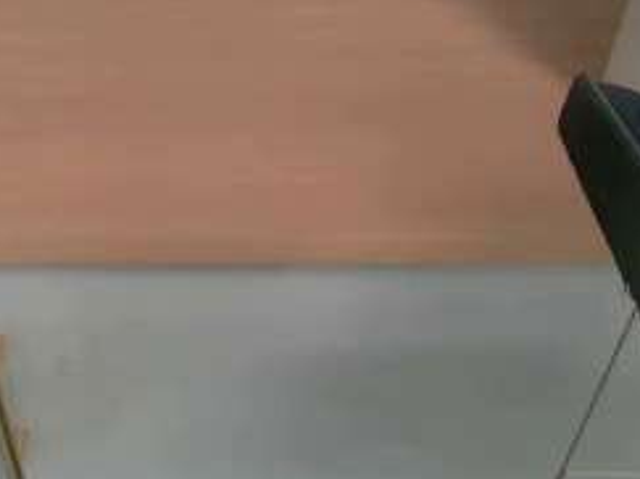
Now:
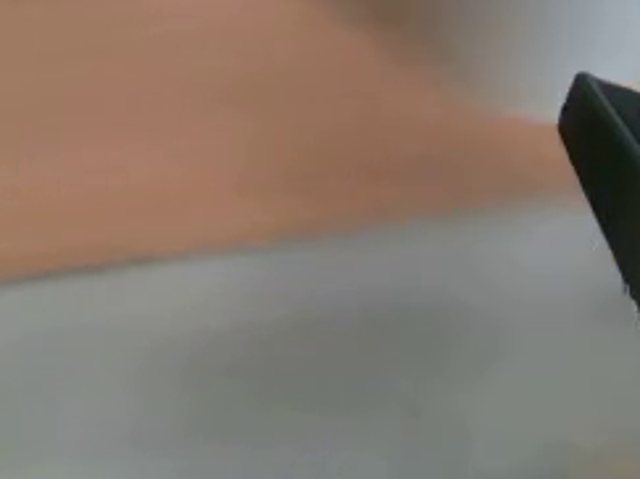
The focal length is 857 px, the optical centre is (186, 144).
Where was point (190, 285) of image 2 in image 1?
[310, 291]
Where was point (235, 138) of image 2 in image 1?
[378, 151]
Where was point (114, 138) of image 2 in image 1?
[255, 132]
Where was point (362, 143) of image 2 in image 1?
[510, 176]
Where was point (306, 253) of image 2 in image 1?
[434, 280]
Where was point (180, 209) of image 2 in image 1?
[312, 212]
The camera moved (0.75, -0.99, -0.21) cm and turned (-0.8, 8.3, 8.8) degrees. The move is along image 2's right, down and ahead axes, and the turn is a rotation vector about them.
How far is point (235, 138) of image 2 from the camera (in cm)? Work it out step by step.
In image 1: (378, 151)
Lens distortion: small
Corrected for the turn = (378, 151) rotated by (0.8, -8.3, -8.8) degrees = (249, 120)
Disparity in y = 120 - 138 = -18 px
Pixels from centre = 120 - 144 = -24 px
Depth = (focal length * move down - pixels from centre * move ahead) / disparity = (857 * (-0.99) - (-24) * (-0.21)) / (-18) = (-848.43 - 5.04) / (-18) = -853.47 / (-18) = 47.4 cm
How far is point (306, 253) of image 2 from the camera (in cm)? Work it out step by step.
In image 1: (434, 280)
Lens distortion: small
Corrected for the turn = (434, 280) rotated by (0.8, -8.3, -8.8) degrees = (320, 235)
Disparity in y = 235 - 253 = -18 px
Pixels from centre = 235 - 144 = 91 px
Depth = (focal length * move down - pixels from centre * move ahead) / disparity = (857 * (-0.99) - 91 * (-0.21)) / (-18) = (-848.43 - (-19.11)) / (-18) = -829.32 / (-18) = 46.1 cm
